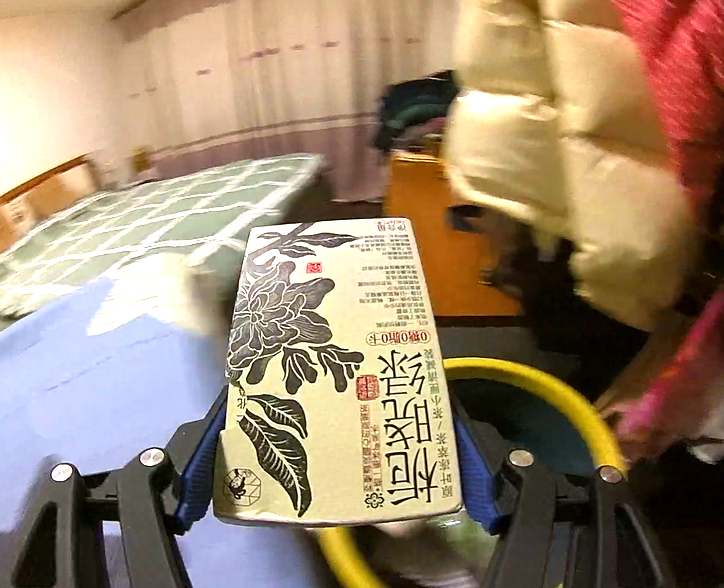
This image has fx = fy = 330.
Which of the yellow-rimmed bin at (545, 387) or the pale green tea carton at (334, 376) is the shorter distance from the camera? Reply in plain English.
The pale green tea carton is closest.

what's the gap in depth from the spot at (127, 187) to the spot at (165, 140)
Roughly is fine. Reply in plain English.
It's 41 centimeters deeper.

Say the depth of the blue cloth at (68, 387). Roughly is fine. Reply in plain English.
20 centimeters.

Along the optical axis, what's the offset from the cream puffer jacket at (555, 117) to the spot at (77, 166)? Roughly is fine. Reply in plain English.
by 172 centimeters

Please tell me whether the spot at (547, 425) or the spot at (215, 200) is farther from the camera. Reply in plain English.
Looks like the spot at (215, 200).

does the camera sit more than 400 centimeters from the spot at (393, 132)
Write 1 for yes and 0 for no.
0

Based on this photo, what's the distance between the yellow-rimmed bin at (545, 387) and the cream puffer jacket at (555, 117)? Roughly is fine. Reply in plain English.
I get 22 centimeters.

